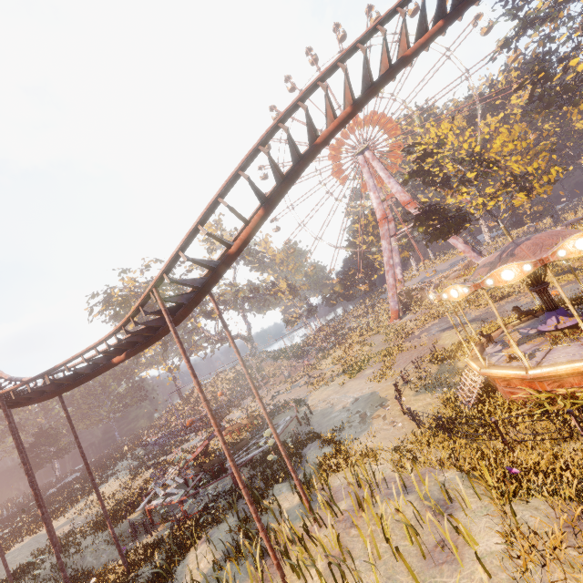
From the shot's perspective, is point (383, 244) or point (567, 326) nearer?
point (567, 326)

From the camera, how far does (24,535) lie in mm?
24688

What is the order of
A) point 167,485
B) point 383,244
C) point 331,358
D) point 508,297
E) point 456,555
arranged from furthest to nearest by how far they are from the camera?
point 383,244
point 331,358
point 508,297
point 167,485
point 456,555

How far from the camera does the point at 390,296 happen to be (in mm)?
46312

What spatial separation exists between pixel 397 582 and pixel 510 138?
36.6m

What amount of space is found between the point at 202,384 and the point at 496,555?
56979 mm

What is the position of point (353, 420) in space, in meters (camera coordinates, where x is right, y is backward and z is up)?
(3.72, -17.38, -7.68)

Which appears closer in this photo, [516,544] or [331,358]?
[516,544]

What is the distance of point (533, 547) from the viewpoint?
531 cm

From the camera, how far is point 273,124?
335 inches

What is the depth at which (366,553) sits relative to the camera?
760 centimetres

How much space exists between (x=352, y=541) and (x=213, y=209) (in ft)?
33.4

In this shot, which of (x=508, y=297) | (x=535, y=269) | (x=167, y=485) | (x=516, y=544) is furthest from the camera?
(x=508, y=297)

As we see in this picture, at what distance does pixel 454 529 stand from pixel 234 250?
9264 millimetres

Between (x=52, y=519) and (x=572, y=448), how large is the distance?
121 feet

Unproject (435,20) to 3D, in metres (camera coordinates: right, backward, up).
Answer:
(5.08, -10.25, 9.53)

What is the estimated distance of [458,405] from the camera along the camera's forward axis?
13.5m

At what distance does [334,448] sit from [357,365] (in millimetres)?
14477

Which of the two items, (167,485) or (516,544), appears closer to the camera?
(516,544)

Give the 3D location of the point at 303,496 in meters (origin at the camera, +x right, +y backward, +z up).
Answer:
(0.43, -10.09, -7.08)

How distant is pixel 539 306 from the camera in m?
15.5

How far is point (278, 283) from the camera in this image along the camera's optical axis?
79.9 meters

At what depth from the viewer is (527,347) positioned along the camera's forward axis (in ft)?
41.2
